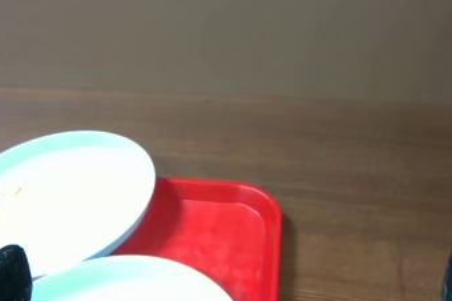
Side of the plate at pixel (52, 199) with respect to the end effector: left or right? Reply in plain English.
To bring the tool in line with the plate at pixel (52, 199), nudge it left.
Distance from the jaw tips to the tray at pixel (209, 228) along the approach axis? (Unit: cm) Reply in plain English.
Looking down the gripper's axis, the fingertips are behind the tray by 22.4 centimetres.
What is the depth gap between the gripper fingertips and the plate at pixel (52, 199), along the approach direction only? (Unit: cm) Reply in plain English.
The forward distance from the fingertips along the approach axis to the plate at pixel (52, 199) is 25.6 centimetres.
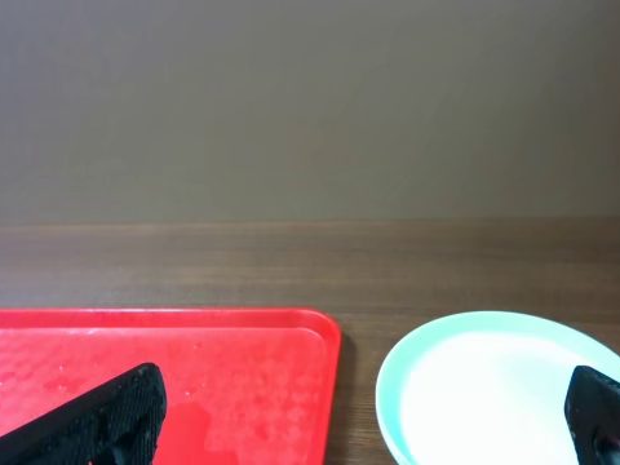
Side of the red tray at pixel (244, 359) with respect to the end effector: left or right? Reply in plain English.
To bring the tool in line with the red tray, nudge it left.
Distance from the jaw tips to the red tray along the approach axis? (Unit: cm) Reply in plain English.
Looking down the gripper's axis, the fingertips are behind the red tray by 21.3 centimetres.
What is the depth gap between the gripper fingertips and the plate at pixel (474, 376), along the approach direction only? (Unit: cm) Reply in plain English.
The forward distance from the fingertips along the approach axis to the plate at pixel (474, 376) is 18.5 centimetres.
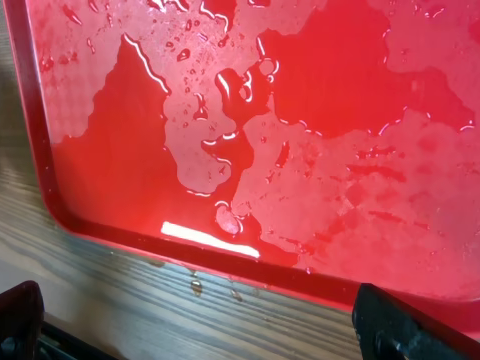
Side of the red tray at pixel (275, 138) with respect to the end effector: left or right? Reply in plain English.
To bring the tool in line with the red tray, nudge it right.
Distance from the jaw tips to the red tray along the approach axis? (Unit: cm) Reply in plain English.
Looking down the gripper's axis, the fingertips are behind the red tray by 14.5 centimetres.
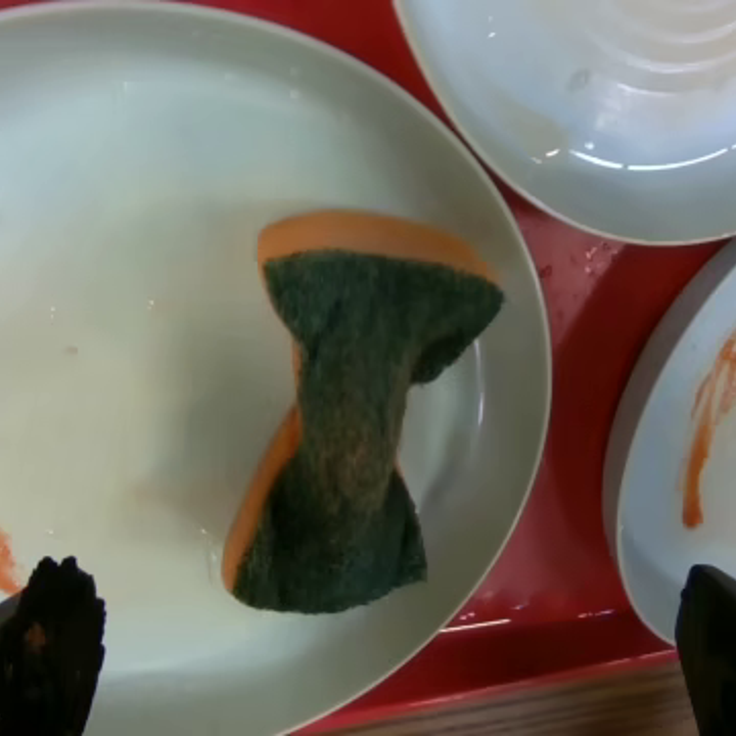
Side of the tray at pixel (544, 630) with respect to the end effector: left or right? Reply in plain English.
To bring the tool in line with the tray, nudge it right.
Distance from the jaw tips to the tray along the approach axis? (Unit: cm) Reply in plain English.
Looking down the gripper's axis, the fingertips are behind the tray by 10.3 centimetres.
